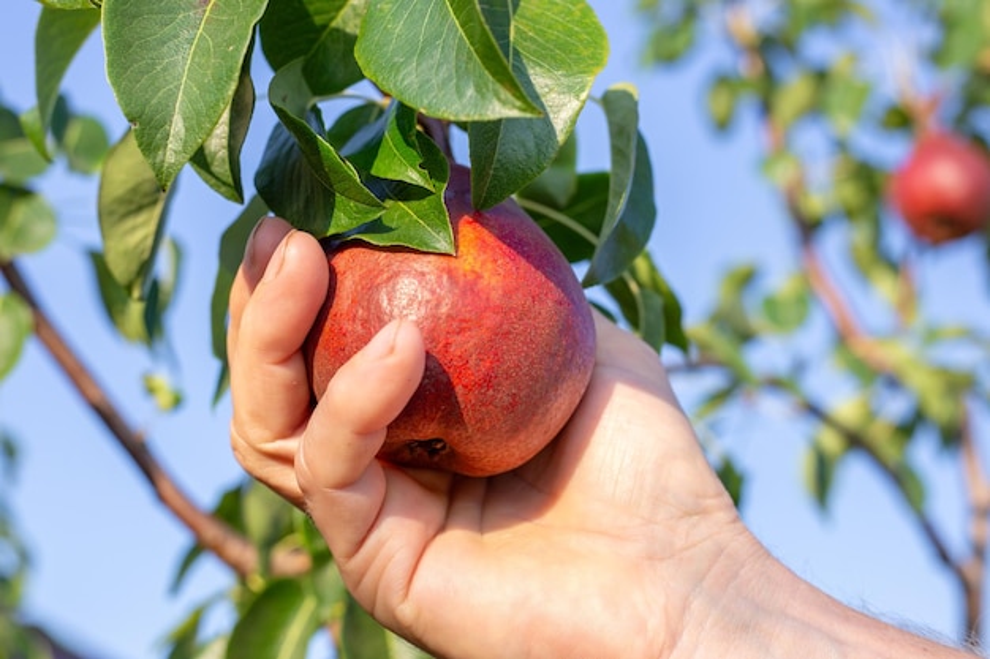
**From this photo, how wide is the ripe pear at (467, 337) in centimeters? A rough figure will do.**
8

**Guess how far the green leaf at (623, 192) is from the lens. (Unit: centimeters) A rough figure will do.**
50

